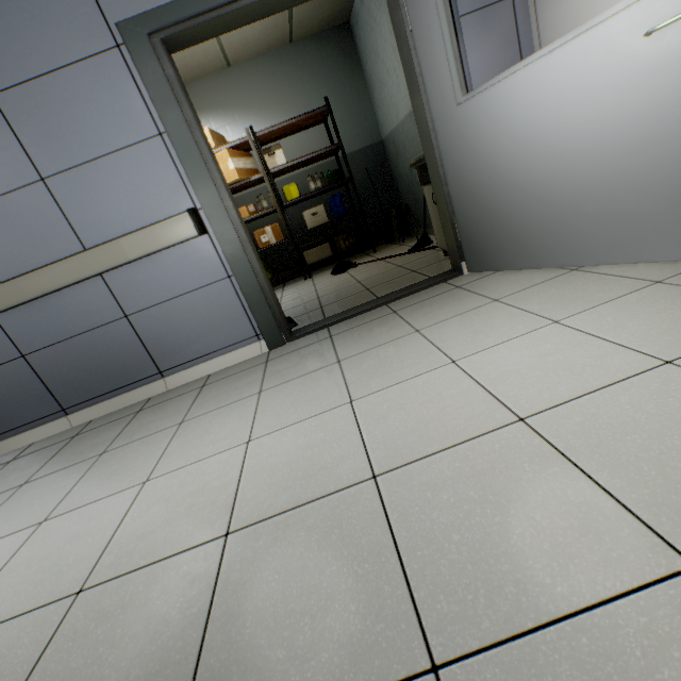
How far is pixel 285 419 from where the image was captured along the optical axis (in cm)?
161

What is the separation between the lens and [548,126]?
176 centimetres

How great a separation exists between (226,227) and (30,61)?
4.56ft

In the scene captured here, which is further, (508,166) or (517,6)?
(517,6)

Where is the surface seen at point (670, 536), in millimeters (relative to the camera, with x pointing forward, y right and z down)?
(662, 642, 382)

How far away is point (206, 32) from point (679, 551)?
10.3 feet

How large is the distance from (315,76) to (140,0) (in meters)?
4.08

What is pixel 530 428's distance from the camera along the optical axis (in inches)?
40.8

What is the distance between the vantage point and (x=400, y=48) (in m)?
2.33

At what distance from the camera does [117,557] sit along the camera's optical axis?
116 cm

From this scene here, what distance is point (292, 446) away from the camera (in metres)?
1.39

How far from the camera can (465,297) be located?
7.38ft

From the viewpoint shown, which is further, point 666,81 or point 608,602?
point 666,81

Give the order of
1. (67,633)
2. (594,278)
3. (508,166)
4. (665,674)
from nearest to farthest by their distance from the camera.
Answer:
(665,674), (67,633), (594,278), (508,166)

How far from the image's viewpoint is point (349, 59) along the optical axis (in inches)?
210

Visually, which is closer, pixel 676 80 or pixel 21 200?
pixel 676 80

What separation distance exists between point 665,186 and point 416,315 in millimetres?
1309

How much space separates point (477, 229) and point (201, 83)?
5.23 meters

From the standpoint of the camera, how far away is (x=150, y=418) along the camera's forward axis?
227cm

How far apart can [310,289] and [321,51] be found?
3.85 meters

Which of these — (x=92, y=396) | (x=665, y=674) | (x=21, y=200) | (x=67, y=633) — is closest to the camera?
(x=665, y=674)

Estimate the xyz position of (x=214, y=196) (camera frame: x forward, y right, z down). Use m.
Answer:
(2.32, -0.86, -0.98)

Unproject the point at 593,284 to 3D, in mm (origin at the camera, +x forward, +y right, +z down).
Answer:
(1762, 1308, -289)
